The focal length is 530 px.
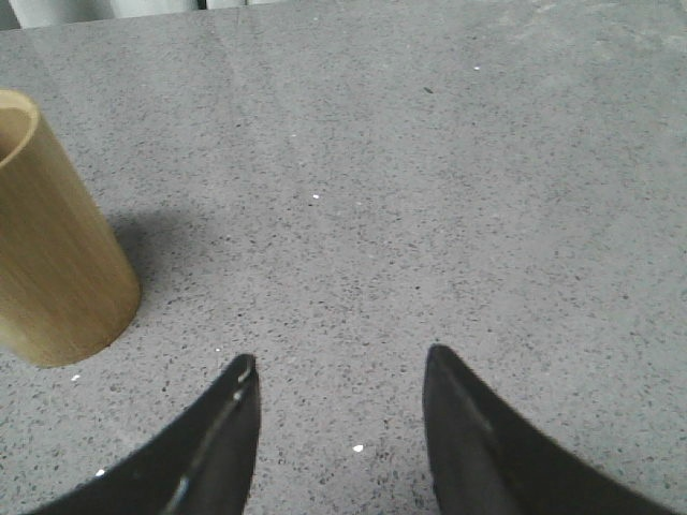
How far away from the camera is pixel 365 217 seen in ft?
1.175

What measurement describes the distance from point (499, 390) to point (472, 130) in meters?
0.215

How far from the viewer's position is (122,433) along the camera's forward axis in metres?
0.271

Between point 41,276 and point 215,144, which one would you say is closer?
point 41,276

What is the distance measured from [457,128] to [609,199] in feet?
0.399

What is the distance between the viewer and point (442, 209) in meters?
0.358

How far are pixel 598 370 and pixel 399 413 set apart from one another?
10.6 centimetres

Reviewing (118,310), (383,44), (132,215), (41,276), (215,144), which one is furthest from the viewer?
(383,44)

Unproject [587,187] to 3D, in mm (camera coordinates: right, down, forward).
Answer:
(169, -39, 363)

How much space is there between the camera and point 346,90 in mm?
456

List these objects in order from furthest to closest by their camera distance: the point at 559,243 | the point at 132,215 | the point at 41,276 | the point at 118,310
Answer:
the point at 132,215, the point at 559,243, the point at 118,310, the point at 41,276

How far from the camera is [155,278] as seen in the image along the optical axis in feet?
1.097

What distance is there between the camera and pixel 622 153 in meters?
0.382

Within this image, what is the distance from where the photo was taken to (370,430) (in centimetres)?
26.4

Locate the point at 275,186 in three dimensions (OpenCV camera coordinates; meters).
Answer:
(-0.047, -0.043, 0.384)

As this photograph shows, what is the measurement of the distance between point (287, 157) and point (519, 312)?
8.05 inches

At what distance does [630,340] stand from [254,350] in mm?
204

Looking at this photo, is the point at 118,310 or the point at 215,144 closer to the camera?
the point at 118,310

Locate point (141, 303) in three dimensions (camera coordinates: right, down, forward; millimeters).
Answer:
(-121, 35, 322)

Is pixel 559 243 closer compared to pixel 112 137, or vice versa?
pixel 559 243

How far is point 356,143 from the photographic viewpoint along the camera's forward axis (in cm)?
41.0

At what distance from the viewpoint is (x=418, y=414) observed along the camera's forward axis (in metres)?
0.268

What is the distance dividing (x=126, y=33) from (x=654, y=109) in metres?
0.490
